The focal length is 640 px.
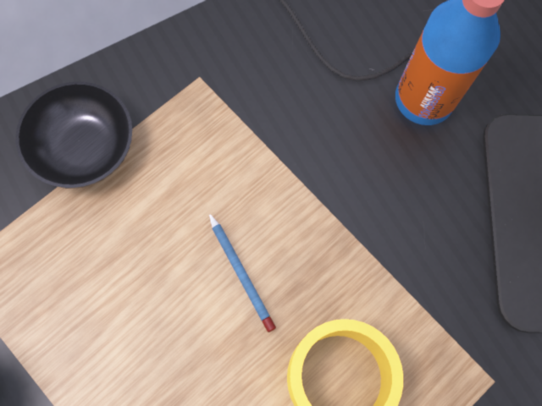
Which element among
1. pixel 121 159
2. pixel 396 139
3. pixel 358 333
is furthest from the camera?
pixel 396 139

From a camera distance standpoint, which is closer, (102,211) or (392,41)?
(102,211)

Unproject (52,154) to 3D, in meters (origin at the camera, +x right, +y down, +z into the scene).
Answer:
(-0.215, -0.048, 0.632)

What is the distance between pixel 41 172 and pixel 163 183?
0.114 m

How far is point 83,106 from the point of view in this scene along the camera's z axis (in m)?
0.642

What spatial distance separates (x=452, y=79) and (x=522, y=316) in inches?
8.99

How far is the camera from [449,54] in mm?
538

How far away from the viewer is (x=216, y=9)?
693 mm

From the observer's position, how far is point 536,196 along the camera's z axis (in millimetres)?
630

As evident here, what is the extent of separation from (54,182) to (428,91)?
1.180 feet

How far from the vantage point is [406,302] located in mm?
605

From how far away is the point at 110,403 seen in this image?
0.569m

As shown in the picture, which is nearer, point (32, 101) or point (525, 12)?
point (32, 101)

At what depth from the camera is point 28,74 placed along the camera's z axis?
97.0 cm

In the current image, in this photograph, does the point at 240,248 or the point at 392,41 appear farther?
the point at 392,41

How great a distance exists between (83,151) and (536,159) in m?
0.450

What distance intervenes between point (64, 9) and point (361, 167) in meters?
0.504

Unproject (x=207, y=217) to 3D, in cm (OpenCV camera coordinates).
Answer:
(-6.1, 1.4, 62.3)

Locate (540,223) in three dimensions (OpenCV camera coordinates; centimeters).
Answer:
(26.1, 2.0, 62.2)

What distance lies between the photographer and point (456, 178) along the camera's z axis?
25.36 inches

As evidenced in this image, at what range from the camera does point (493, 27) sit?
52.3 cm

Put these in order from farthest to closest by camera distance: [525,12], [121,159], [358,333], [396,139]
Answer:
1. [525,12]
2. [396,139]
3. [121,159]
4. [358,333]

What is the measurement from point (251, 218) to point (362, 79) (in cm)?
19.0
